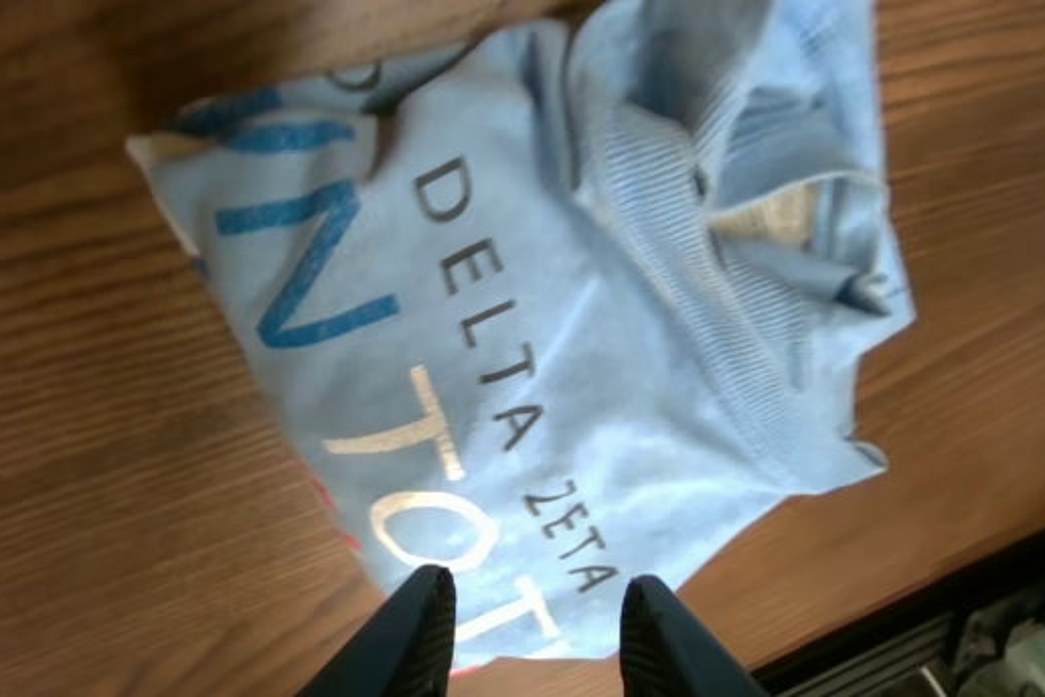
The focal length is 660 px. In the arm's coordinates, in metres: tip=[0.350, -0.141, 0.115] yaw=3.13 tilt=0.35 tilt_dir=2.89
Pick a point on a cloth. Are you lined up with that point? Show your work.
Cloth: at (551, 363)
Spot straight below the gripper: (436, 361)
Gap right in the picture ≈ 0.028 m
Gap up in the picture ≈ -0.006 m
Picture right, in the arm's axes = (cos(yaw), sin(yaw)) = (cos(3.13), sin(3.13)) = (-1.000, 0.012)
Picture up, in the arm's axes = (-sin(yaw), cos(yaw)) = (-0.012, -1.000)
Move = gap right × picture right + gap up × picture up = 0.028 × (-1.000, 0.012) + (-0.006) × (-0.012, -1.000) = (-0.028, 0.006) m
Goal = tip + move = (0.350, -0.141) + (-0.028, 0.006) = (0.322, -0.135) m
Distance to move = √((-0.028)² + 0.006²) = 0.029 m
Lined up (within 0.02 m)? 0.029 ≥ 0.02, so no
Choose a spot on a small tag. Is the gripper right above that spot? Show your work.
Small tag: at (776, 219)
Spot straight below the gripper: (436, 361)
Gap right in the picture ≈ 0.100 m
Gap up in the picture ≈ 0.019 m
Picture right, in the arm's axes = (cos(yaw), sin(yaw)) = (cos(3.13), sin(3.13)) = (-1.000, 0.012)
Picture up, in the arm's axes = (-sin(yaw), cos(yaw)) = (-0.012, -1.000)
Move = gap right × picture right + gap up × picture up = 0.100 × (-1.000, 0.012) + 0.019 × (-0.012, -1.000) = (-0.100, -0.018) m
Goal = tip + move = (0.350, -0.141) + (-0.100, -0.018) = (0.250, -0.159) m
Distance to move = √((-0.100)² + (-0.018)²) = 0.102 m
Lined up (within 0.02 m)? 0.102 ≥ 0.02, so no
